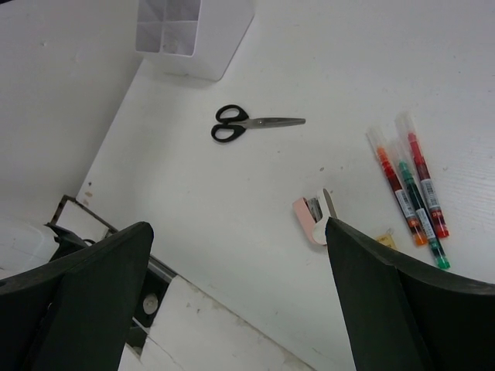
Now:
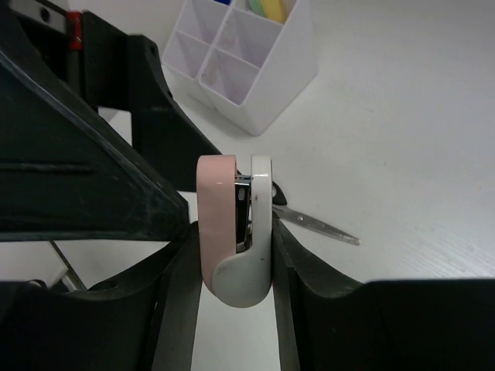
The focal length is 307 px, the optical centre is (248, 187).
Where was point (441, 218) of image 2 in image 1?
[360, 78]
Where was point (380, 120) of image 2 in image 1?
[306, 28]
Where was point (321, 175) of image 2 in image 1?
[269, 86]
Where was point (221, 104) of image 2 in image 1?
[184, 64]
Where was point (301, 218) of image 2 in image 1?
[260, 121]
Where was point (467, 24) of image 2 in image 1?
out of view
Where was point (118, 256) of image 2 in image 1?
[141, 204]
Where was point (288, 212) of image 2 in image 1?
[250, 122]
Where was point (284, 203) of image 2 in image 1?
[246, 117]
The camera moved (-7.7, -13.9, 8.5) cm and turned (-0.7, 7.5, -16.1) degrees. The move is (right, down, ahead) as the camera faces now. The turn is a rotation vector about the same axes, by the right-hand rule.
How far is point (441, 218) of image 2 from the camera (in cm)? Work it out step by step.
In image 1: (360, 78)
Lens distortion: small
With the camera's turn undone = (360, 78) rotated by (0.7, -7.5, 16.1) degrees = (342, 107)
Shift in y = 107 - 218 = -111 px
Pixels from centre = 107 - 187 = -80 px
Depth = (focal length * move down - pixels from centre * move ahead) / shift = (307 * (-13.9) - (-80) * 8.5) / (-111) = (-4267.3 - (-680)) / (-111) = -3587.3 / (-111) = 32.3 cm
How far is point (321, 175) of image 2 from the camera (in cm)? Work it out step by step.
In image 1: (269, 86)
Lens distortion: small
With the camera's turn undone = (269, 86) rotated by (0.7, -7.5, 16.1) degrees = (257, 87)
Shift in y = 87 - 175 = -88 px
Pixels from centre = 87 - 187 = -100 px
Depth = (focal length * move down - pixels from centre * move ahead) / shift = (307 * (-13.9) - (-100) * 8.5) / (-88) = (-4267.3 - (-850)) / (-88) = -3417.3 / (-88) = 38.8 cm
